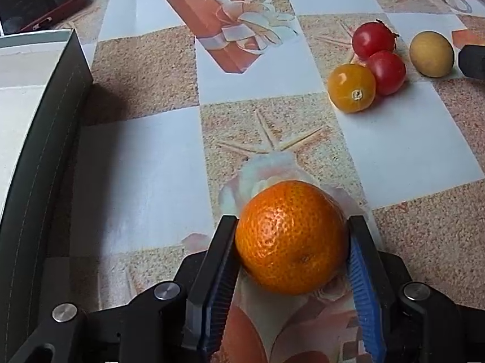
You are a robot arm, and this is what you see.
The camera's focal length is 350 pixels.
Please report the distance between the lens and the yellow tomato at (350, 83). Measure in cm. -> 15.7
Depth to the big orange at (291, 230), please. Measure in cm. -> 9.8
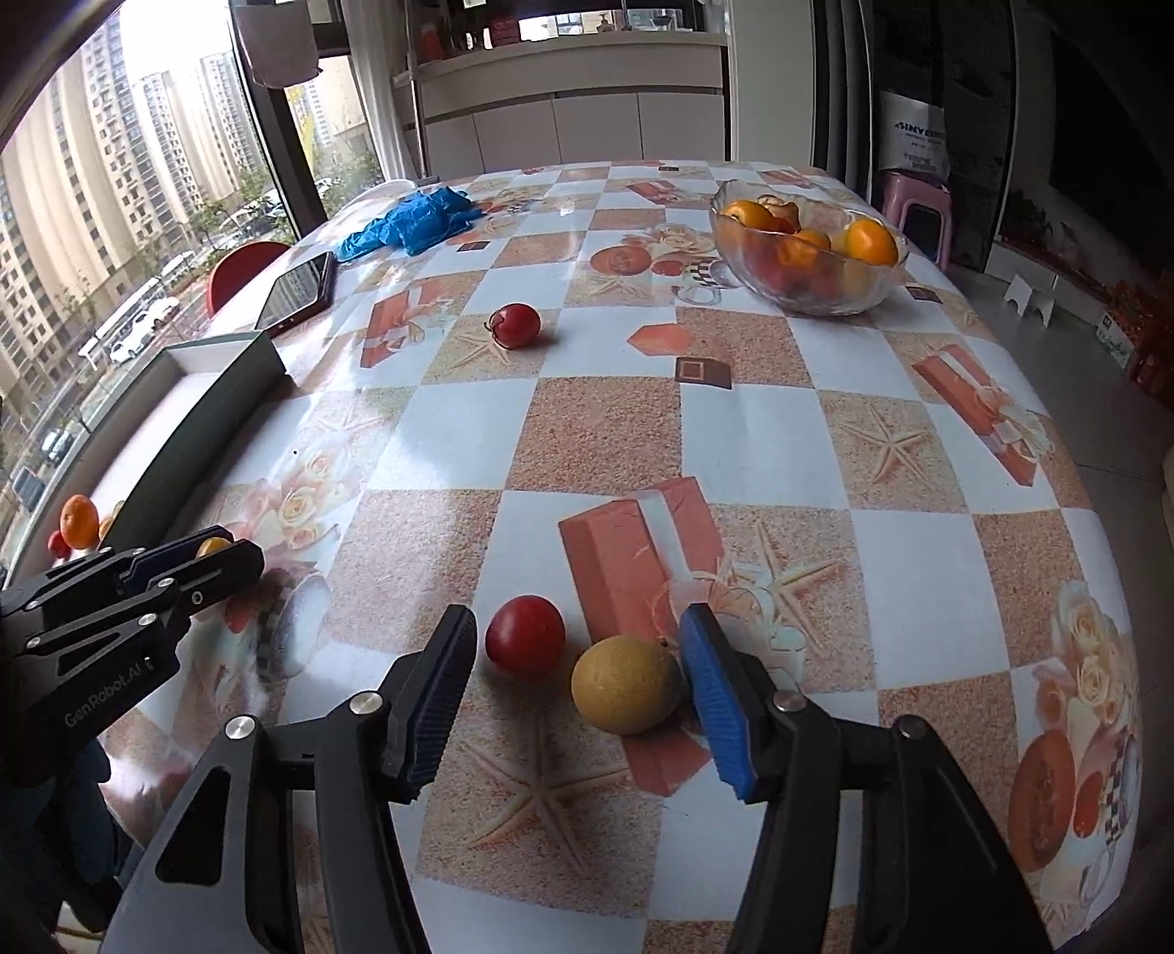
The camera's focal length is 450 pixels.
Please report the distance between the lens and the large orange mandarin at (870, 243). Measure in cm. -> 18.3
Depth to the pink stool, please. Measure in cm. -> 97.2
